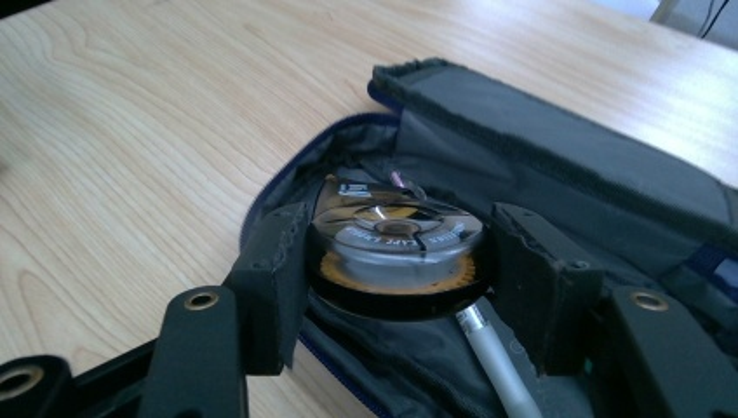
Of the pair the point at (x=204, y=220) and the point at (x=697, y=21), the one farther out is the point at (x=697, y=21).
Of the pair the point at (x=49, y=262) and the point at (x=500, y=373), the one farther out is the point at (x=49, y=262).
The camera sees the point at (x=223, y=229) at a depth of 8.2 inches.
